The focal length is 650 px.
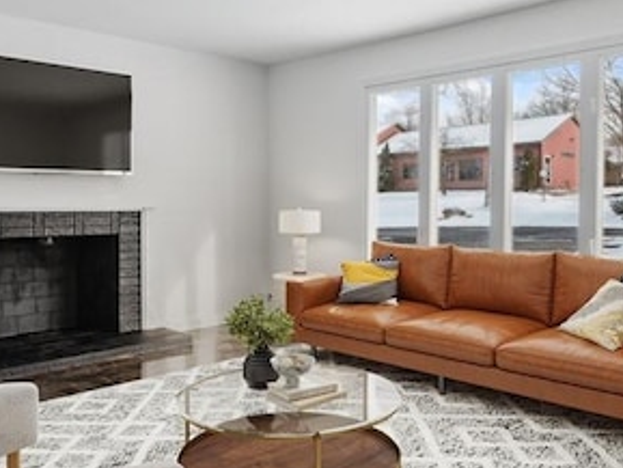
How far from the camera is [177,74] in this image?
581cm

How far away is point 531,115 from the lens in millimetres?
4626

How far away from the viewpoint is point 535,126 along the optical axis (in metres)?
4.60

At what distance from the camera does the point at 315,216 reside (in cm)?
555

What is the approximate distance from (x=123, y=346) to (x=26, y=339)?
836 millimetres

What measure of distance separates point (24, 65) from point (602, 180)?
165 inches

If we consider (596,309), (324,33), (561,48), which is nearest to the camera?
(596,309)

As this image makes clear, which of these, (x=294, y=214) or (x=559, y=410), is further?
(x=294, y=214)

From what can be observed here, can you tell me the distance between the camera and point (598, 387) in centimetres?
321

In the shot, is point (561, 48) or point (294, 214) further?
point (294, 214)

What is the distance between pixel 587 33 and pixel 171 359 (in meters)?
3.66

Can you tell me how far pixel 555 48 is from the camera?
438 centimetres

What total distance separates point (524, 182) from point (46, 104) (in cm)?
363

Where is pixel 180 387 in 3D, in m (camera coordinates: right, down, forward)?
(-0.80, 0.93, 4.07)

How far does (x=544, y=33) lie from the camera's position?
175 inches

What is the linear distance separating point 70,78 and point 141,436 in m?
3.07

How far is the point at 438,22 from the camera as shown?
16.1ft

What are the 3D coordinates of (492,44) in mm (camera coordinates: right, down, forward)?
(1342, -1410, 4738)

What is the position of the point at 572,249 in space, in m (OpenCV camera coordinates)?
(1.78, 0.09, 4.42)

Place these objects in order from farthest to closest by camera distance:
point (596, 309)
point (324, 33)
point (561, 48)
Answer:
point (324, 33) > point (561, 48) > point (596, 309)

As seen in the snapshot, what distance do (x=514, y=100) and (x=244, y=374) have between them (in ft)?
9.75

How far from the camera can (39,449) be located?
10.1 feet
